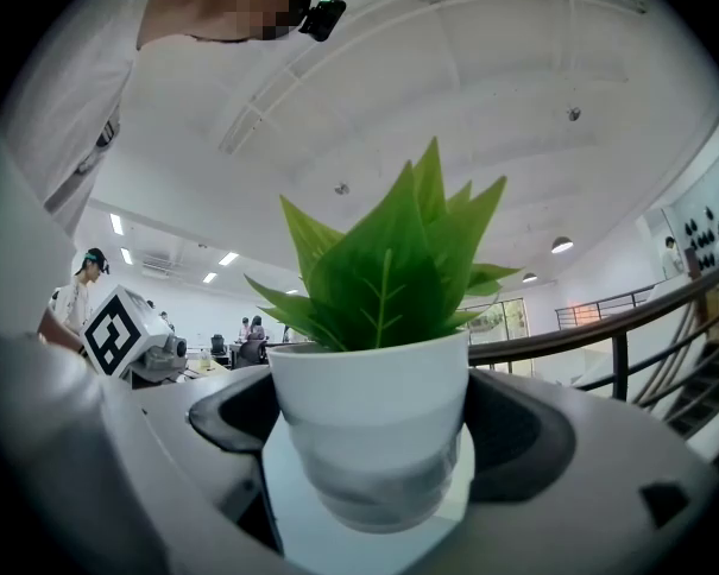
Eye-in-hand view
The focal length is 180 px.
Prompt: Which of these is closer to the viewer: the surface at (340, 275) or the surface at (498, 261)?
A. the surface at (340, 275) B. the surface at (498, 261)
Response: A

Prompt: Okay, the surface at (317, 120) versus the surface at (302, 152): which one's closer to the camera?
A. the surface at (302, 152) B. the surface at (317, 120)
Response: B

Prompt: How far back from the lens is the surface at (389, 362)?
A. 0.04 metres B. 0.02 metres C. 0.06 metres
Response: C

